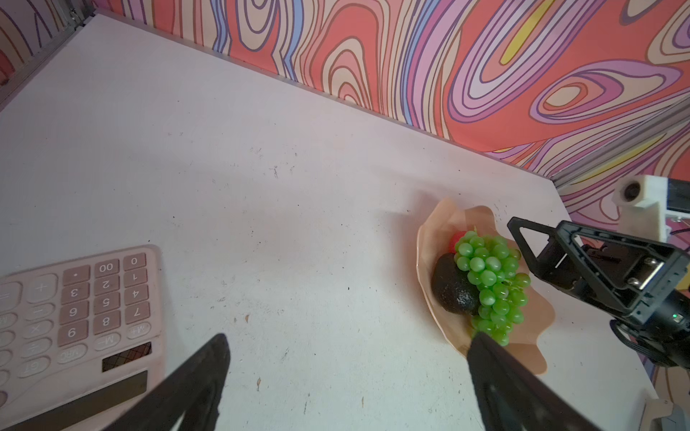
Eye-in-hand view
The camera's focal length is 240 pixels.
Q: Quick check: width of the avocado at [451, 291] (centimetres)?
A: Something like 5.2 cm.
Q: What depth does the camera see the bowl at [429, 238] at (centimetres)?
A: 39.0 cm, roughly.
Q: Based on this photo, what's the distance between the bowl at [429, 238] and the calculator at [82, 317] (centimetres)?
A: About 41.0 cm, straight-line.
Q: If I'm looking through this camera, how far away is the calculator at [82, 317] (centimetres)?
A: Maybe 21.2 cm.
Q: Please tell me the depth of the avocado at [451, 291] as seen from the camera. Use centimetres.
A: The depth is 33.7 cm.
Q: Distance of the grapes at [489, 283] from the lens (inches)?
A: Its depth is about 12.6 in.
